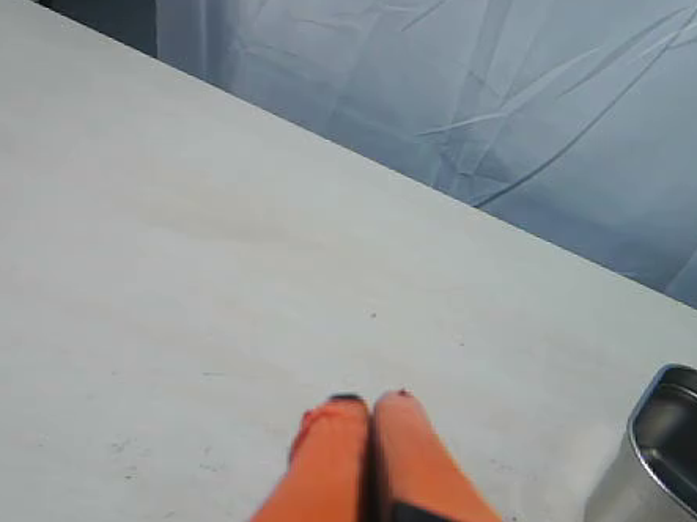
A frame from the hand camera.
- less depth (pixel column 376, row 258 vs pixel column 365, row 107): Pixel column 376, row 258
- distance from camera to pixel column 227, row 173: 55.7 centimetres
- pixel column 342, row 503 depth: 8.5 centimetres
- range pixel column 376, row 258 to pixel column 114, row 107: 21.9 centimetres
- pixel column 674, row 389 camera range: 46.7 centimetres
